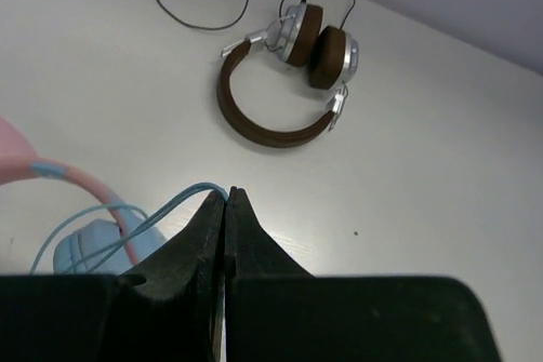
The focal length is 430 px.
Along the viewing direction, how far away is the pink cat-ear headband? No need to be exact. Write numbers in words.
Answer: ten inches
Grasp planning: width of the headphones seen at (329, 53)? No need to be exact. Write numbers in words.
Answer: seven inches
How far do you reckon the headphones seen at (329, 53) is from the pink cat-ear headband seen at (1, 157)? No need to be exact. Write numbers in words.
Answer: fifteen inches
